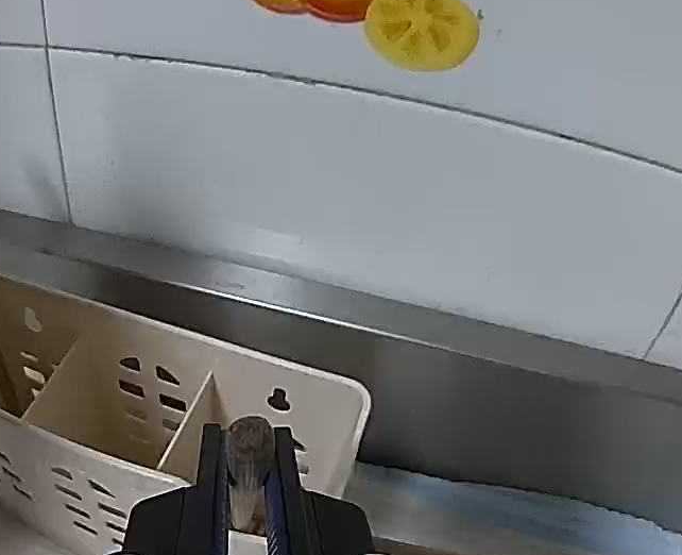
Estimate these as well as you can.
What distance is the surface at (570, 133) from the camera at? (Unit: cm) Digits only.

26.3

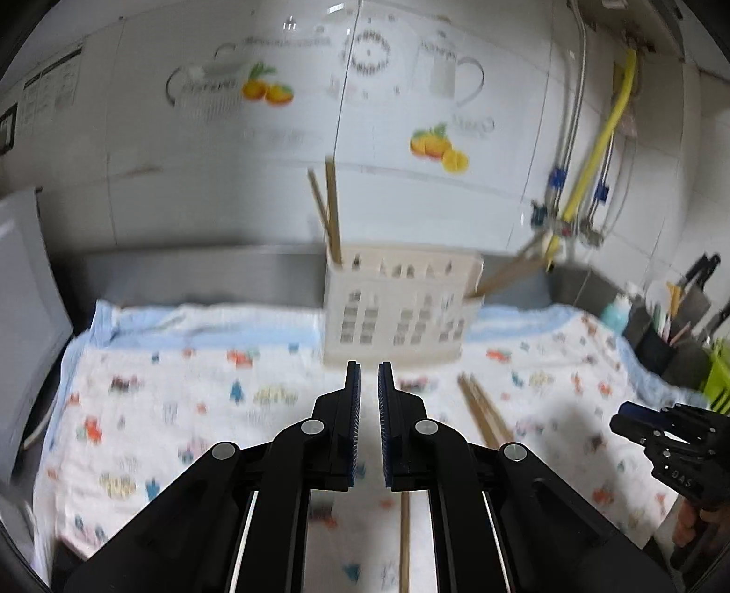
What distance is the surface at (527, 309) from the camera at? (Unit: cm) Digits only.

56.0

